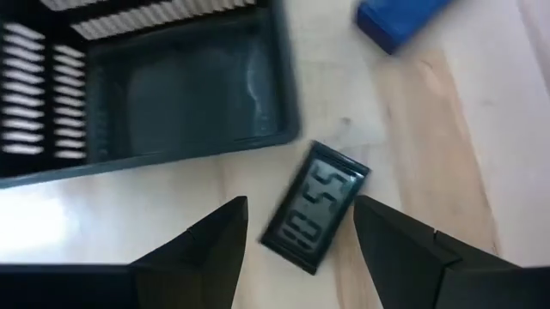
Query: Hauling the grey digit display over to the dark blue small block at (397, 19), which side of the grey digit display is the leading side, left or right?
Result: Right.
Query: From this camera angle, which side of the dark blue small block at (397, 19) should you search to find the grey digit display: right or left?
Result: Left.
